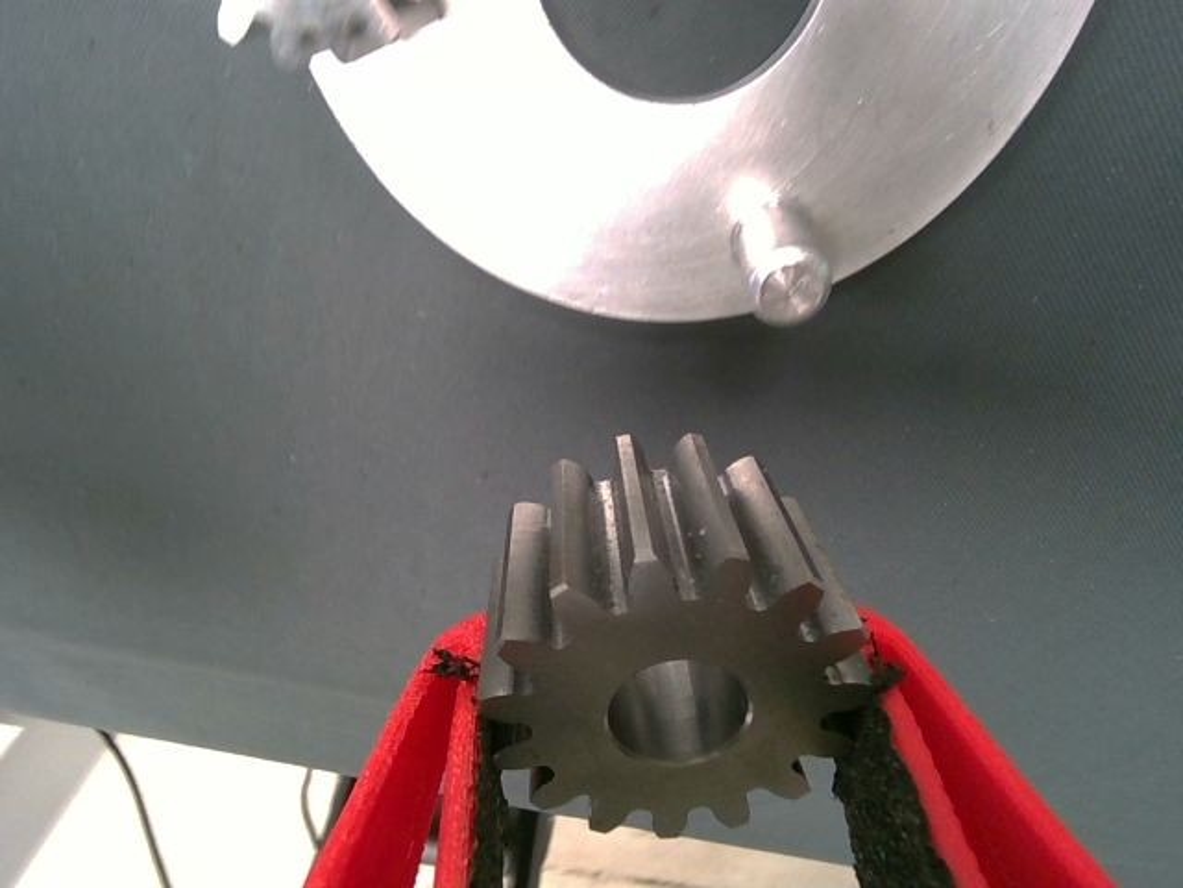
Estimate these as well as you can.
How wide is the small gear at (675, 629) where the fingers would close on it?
~3.8 centimeters
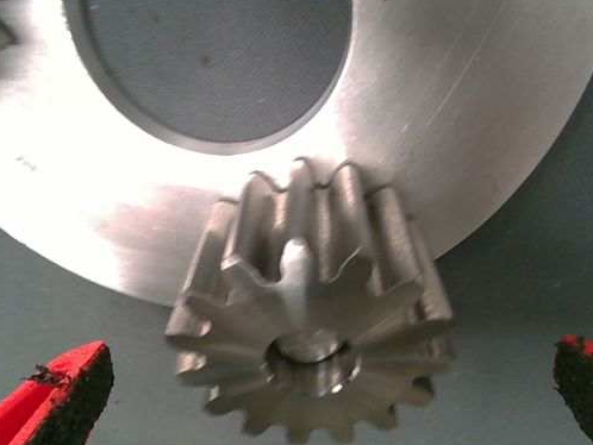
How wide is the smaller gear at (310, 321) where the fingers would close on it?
~4.7 centimeters
